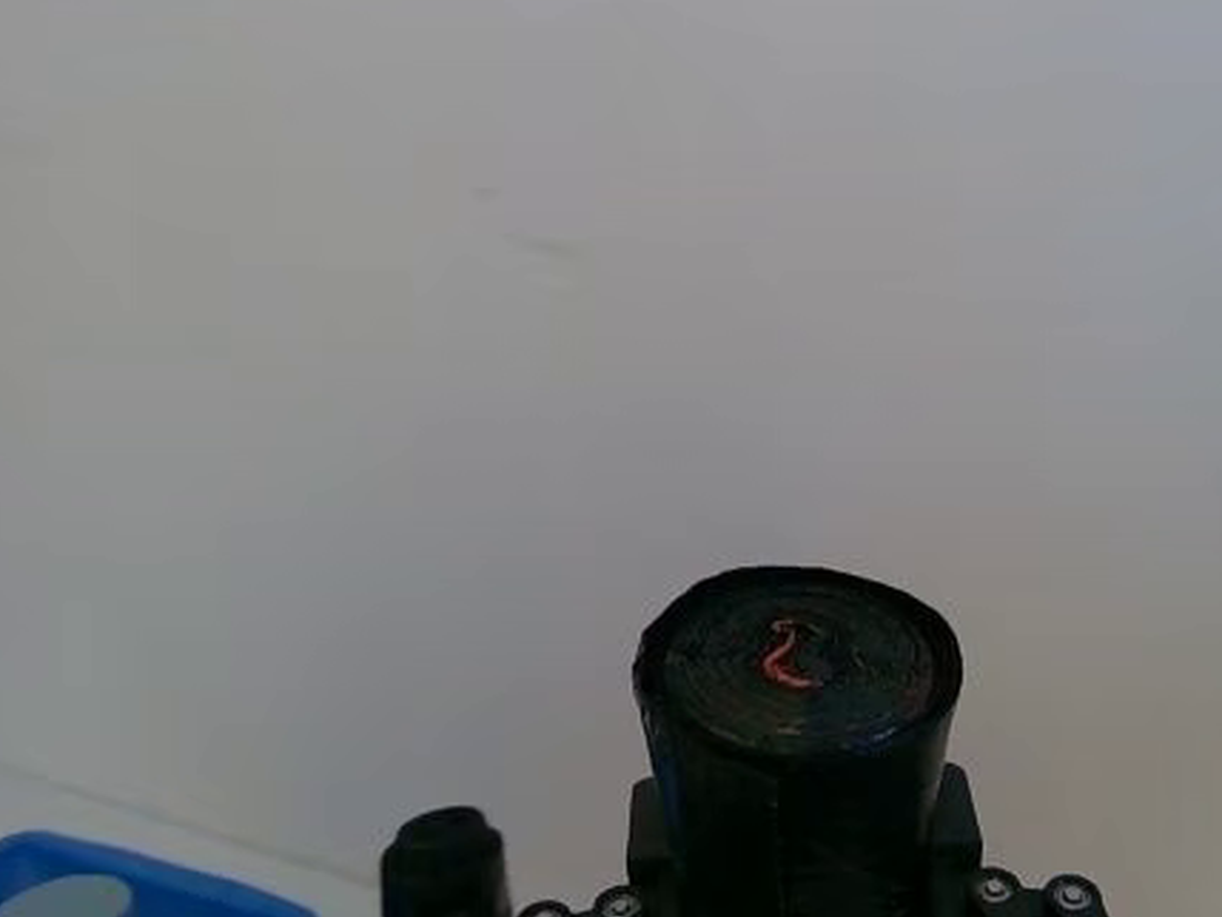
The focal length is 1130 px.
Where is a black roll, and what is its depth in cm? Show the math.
Pixel: (799, 687)
Opposite edges: (665, 804), (932, 804)
Span in the image = 932 − 665 = 267 px
True span ≈ 3.4 cm
Depth = focal length × true span / span in the image = 1130 × 3.4 / 267 = 14.4 cm
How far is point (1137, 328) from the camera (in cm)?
41.1
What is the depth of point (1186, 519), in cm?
41.6
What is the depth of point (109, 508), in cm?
62.7
